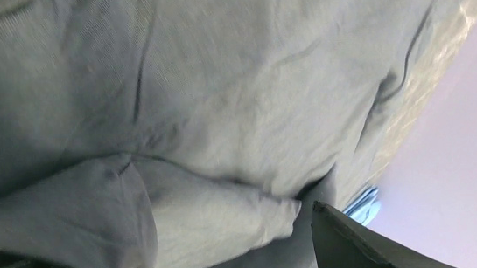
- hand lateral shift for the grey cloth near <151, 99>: Left by 2.9 cm.
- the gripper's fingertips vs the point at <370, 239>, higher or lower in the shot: Higher.
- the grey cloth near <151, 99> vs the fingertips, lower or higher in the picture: Higher.
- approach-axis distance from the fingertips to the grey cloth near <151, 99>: 2.8 cm.
